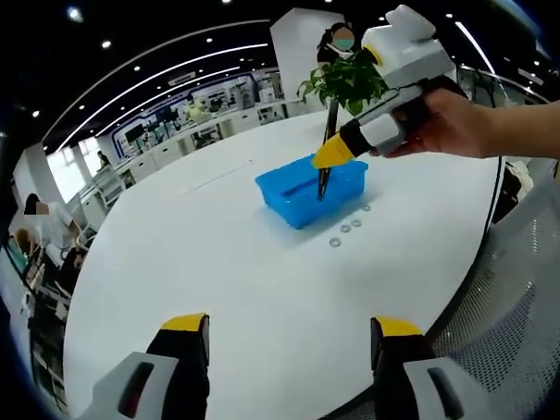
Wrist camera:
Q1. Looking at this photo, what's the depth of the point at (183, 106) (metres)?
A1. 3.977 metres, roughly.

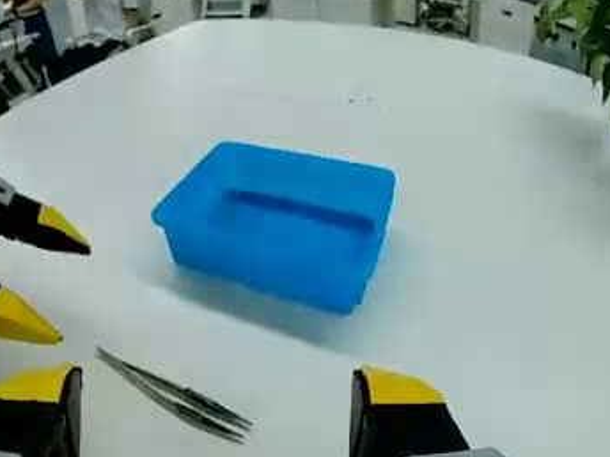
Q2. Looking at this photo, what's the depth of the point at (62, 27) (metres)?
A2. 3.240 metres, roughly.

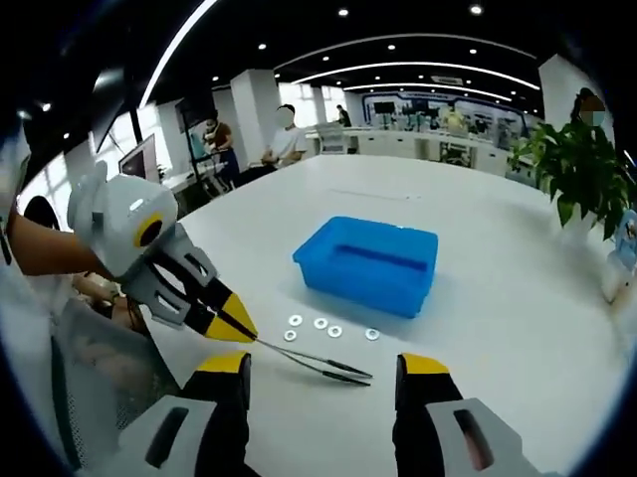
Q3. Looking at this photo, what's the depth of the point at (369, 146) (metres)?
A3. 2.373 metres, roughly.

